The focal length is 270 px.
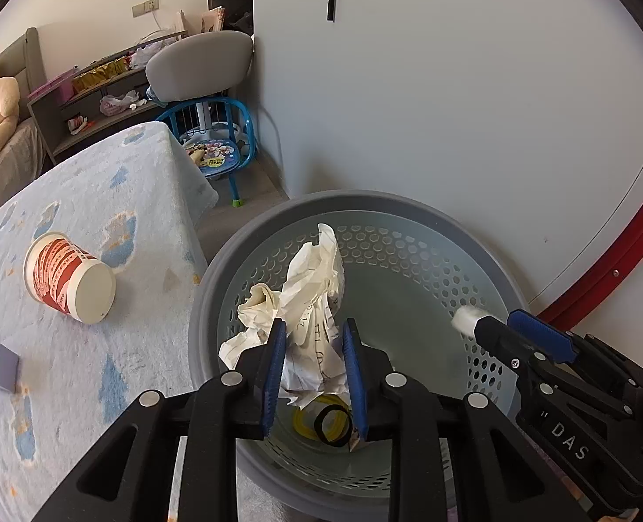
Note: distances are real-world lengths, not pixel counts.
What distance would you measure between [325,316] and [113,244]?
24.5cm

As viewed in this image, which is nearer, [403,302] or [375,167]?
[403,302]

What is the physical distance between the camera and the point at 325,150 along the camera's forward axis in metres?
0.580

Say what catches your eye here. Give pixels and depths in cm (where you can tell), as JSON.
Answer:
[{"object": "paper cup", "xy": [69, 275]}, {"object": "table", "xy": [107, 362], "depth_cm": 15.1}, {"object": "basket", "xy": [208, 292], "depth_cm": 16.1}]

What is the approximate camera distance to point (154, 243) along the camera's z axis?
0.225 metres

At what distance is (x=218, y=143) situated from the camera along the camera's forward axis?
0.854 metres

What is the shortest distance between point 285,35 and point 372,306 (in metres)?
0.668

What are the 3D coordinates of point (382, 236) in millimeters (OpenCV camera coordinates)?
(63, -26, 275)

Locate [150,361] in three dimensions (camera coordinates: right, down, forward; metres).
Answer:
(-0.125, 0.073, 0.159)

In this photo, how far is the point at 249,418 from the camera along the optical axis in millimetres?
63

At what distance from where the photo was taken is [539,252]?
225 millimetres

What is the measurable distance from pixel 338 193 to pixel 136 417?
0.223 meters

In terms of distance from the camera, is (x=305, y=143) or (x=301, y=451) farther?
(x=305, y=143)

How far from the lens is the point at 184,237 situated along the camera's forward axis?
0.235 meters

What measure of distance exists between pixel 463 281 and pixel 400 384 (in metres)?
0.212

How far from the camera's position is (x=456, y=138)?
0.911 feet

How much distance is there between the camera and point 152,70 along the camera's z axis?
54.9 centimetres

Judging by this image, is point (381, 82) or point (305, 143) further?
point (305, 143)
